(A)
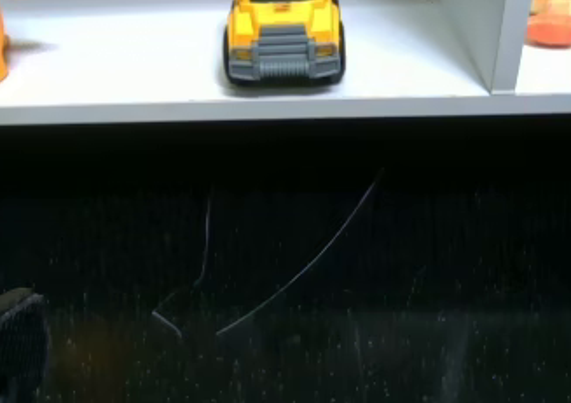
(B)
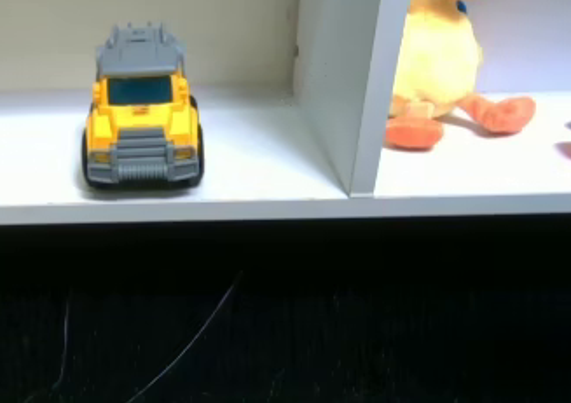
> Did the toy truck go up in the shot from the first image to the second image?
No
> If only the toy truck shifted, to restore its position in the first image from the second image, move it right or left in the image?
Right
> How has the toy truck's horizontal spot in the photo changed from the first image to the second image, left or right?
Left
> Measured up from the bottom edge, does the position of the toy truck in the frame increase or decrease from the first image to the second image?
Decrease
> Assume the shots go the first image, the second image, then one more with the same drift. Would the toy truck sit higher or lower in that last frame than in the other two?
Lower
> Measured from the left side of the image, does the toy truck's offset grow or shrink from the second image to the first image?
Grow
